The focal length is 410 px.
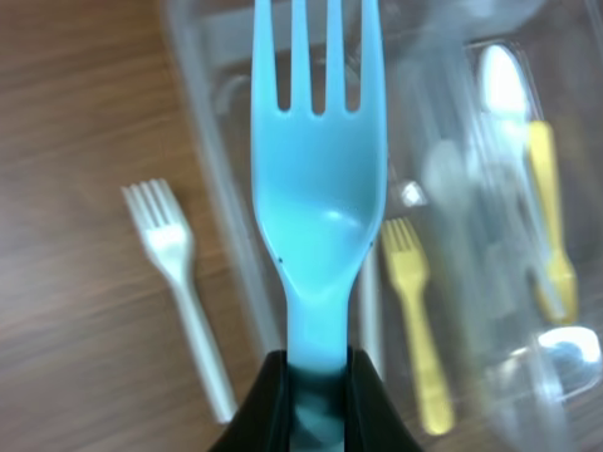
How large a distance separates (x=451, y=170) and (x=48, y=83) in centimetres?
27.9

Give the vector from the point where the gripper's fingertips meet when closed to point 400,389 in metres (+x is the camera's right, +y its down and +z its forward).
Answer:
(0.068, 0.085, 0.198)

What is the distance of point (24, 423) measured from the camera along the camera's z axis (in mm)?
261

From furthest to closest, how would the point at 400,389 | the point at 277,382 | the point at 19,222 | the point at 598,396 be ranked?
the point at 598,396 > the point at 400,389 > the point at 19,222 > the point at 277,382

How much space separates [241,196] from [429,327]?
16.6 cm

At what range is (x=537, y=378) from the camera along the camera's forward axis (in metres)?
0.31

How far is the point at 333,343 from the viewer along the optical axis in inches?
3.32

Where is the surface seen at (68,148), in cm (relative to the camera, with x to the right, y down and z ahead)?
(-15.1, -5.0, 27.1)

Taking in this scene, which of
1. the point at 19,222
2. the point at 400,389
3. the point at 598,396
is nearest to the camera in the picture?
the point at 19,222

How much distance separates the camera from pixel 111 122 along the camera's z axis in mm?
275

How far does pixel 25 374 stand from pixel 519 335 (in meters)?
0.34

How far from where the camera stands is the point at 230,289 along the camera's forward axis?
28.1 centimetres

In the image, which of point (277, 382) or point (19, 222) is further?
point (19, 222)

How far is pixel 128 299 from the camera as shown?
0.893ft

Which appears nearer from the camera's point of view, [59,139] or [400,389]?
[59,139]

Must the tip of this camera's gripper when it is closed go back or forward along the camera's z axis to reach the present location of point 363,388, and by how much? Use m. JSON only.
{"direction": "back", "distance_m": 0.023}

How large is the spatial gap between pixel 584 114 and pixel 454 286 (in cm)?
18.9

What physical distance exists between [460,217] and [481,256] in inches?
1.37

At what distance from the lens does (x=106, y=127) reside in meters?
0.27

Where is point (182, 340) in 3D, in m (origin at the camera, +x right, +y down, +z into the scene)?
(-0.079, 0.077, 0.276)

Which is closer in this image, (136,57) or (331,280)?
(331,280)

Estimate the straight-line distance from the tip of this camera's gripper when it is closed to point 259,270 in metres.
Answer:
0.19

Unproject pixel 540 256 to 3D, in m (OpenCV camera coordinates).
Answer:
(0.180, 0.023, 0.297)

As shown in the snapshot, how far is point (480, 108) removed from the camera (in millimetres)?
296

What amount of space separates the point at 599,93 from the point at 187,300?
1.218 ft

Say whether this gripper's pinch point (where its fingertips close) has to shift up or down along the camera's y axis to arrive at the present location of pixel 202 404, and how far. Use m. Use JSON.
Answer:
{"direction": "down", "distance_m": 0.086}

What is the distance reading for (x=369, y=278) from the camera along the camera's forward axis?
0.29 meters
